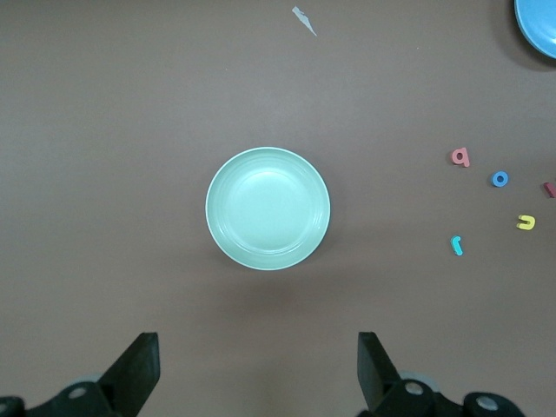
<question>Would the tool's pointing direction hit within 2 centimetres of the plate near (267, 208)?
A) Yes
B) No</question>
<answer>B</answer>
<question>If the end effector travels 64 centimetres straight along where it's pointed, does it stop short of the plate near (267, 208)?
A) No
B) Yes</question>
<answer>A</answer>
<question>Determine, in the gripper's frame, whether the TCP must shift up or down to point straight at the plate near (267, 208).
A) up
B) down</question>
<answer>A</answer>
